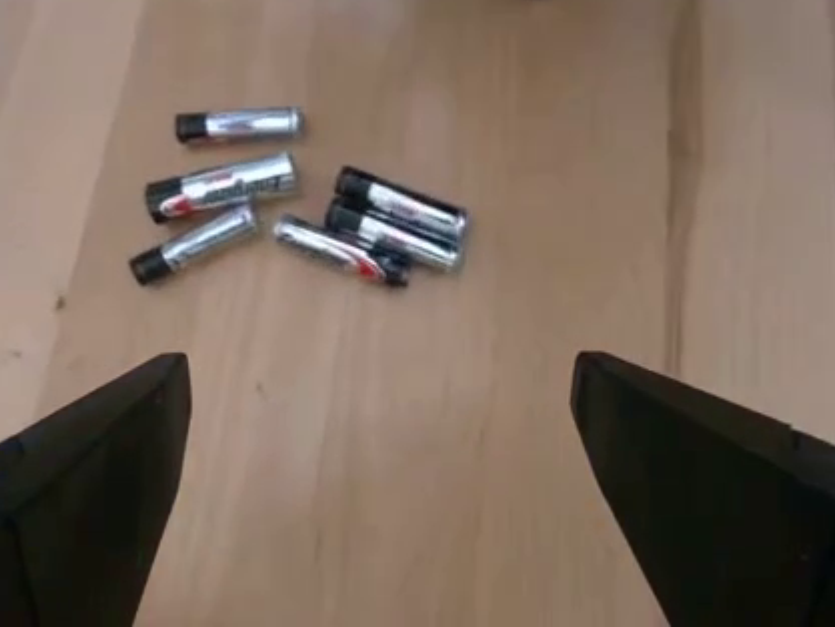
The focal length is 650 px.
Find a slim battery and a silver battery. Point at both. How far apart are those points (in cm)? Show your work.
Slim battery: at (379, 267), depth ≈ 19.6 cm
Silver battery: at (245, 125), depth ≈ 21.6 cm
Offset across the image ≈ 6.4 cm
Depth offset = 21.6 − 19.6 = 2.0 cm
Total distance = √(offset across the image² + depth offset²) = √(6.4² + 2.0²) = 6.7 cm
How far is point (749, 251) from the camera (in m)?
0.188
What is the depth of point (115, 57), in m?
0.241
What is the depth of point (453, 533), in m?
0.179
